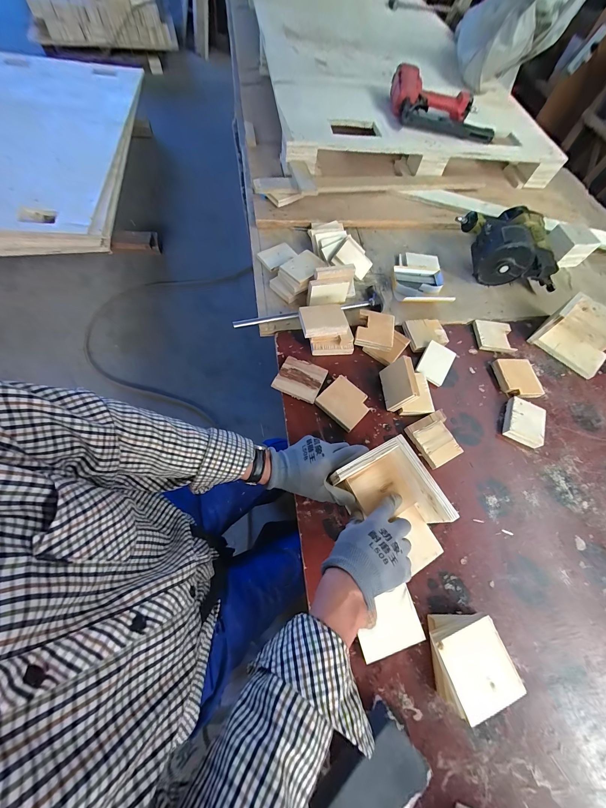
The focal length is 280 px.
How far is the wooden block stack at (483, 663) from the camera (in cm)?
39.6
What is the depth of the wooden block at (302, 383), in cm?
57.8
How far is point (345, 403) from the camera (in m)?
0.548
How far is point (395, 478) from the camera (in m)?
0.404
